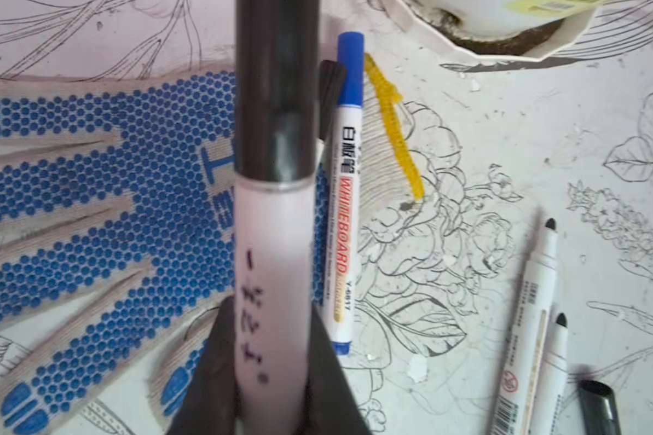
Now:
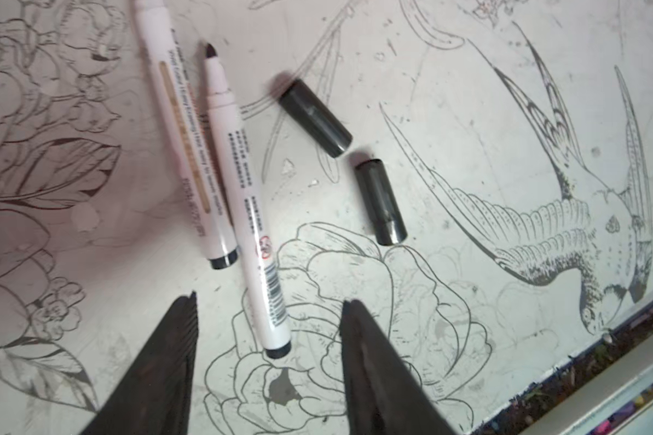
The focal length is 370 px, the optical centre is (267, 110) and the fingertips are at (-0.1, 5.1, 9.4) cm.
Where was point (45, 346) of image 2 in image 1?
out of view
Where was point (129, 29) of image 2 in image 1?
[513, 260]
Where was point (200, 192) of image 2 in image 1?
[522, 425]
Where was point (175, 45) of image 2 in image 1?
[550, 302]
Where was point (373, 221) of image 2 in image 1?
out of view
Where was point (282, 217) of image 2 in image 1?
out of view
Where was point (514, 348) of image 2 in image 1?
out of view
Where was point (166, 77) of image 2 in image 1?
[541, 323]
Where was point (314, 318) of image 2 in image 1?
out of view
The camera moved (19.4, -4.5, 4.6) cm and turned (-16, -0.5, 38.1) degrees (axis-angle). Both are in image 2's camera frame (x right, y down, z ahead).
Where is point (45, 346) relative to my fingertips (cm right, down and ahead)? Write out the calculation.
In image 1: out of view, so can't triangulate
Depth by eye ≈ 15.4 cm
Right of the camera ≈ -9.2 cm
Down from the camera ≈ 9.2 cm
From the fingertips = (right, down, depth) - fingertips = (-9.2, 9.2, 15.4) - (-0.1, 5.1, 9.4) = (-9.1, 4.1, 6.0) cm
Between the fingers? no
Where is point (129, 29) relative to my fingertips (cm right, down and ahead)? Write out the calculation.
In image 1: (513, 260)
Lens distortion: small
Without the rotation = (513, 260) rotated by (16, 0.5, -38.1) degrees = (522, -22)
Parallax in x = 522 - 129 = 393 px
Pixels from centre = 522 - 267 = 255 px
Depth = (focal length × move right - pixels from centre × move ahead) / parallax = (370 × 19.4 - 255 × 4.6) / 393 = (7178 - 1173) / 393 = 6005 / 393 = 15.3 cm
Right of the camera ≈ -5.7 cm
Down from the camera ≈ -3.1 cm
From the fingertips = (right, down, depth) - fingertips = (-5.7, -3.1, 15.3) - (-0.1, 5.1, 9.4) = (-5.6, -8.2, 5.9) cm
Between the fingers? no
